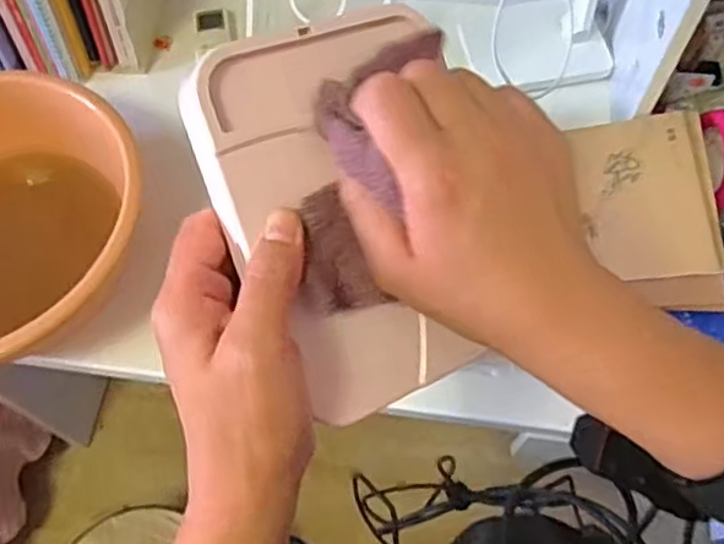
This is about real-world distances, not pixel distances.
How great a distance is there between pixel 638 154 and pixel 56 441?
113.7 cm

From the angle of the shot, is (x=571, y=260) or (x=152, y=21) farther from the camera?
(x=152, y=21)

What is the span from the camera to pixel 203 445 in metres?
0.289

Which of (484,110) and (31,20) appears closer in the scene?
(484,110)

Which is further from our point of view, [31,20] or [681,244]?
[31,20]

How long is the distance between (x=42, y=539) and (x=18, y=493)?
12.0cm

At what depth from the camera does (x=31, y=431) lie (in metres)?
1.259

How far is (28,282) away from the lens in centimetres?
81.5

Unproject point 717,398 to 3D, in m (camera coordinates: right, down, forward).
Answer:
(0.139, 0.048, 0.296)

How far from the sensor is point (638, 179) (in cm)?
69.9

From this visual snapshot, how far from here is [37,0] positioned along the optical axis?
2.420 ft

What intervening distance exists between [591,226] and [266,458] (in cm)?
49.6

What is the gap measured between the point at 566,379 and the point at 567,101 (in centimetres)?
67.7

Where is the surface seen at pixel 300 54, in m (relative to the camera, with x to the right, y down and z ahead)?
(-0.028, -0.098, 0.313)

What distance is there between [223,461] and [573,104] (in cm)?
74.9

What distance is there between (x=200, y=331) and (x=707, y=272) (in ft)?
1.614

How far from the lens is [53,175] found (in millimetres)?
796

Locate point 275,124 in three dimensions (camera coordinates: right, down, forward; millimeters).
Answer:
(-38, -65, 308)

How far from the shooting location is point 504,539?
18.97 inches

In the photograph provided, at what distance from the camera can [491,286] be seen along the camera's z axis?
28.9cm

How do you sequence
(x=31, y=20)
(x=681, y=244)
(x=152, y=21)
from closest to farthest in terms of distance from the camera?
(x=681, y=244)
(x=31, y=20)
(x=152, y=21)

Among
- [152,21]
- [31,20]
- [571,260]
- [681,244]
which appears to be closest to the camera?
[571,260]

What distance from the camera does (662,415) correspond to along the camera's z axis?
11.89 inches
